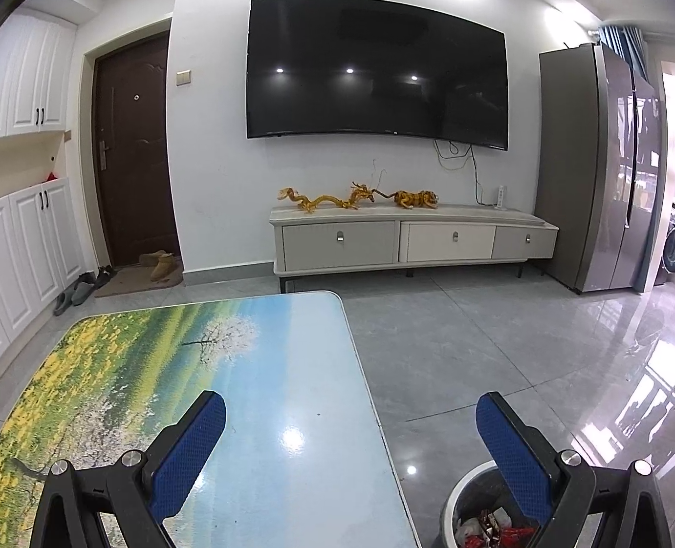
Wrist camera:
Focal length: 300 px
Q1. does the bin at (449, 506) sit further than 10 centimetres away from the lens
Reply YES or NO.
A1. YES

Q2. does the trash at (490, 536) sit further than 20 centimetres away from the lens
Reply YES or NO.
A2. YES

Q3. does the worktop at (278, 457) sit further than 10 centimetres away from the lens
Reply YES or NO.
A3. YES

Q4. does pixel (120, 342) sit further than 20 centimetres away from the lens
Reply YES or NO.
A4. YES

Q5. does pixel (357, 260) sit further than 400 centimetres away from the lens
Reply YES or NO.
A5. NO

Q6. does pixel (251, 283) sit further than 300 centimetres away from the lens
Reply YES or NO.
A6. NO

